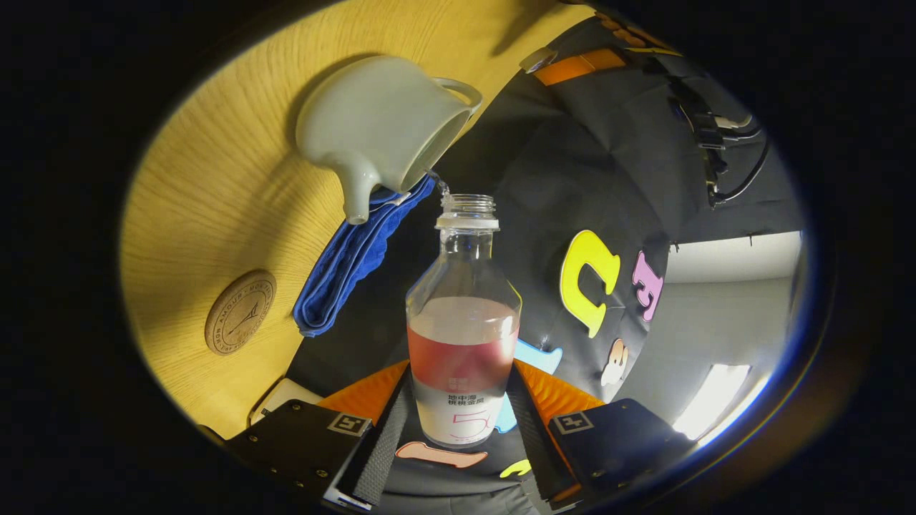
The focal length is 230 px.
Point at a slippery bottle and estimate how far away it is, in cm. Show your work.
Pixel: (462, 297)
Edges: (407, 321), (519, 321)
Size in the image = 519 - 407 = 112 px
Real size ~ 5.2 cm
Depth = focal length * real size / size in the image = 230 * 5.2 / 112 = 10.7 cm
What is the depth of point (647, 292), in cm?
79.9
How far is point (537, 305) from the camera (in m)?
0.581
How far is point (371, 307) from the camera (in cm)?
45.3
